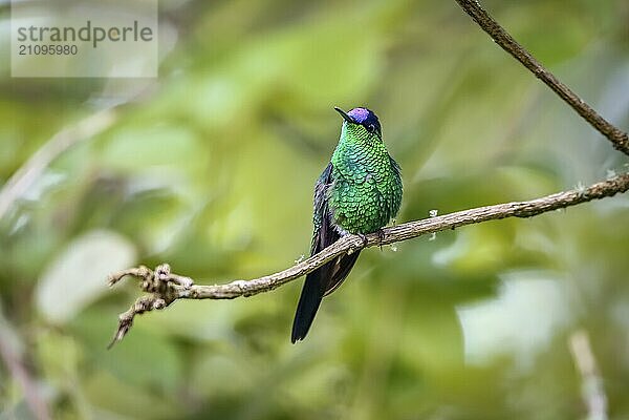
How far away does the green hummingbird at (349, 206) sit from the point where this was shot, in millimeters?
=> 567 mm
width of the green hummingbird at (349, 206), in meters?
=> 0.032 m
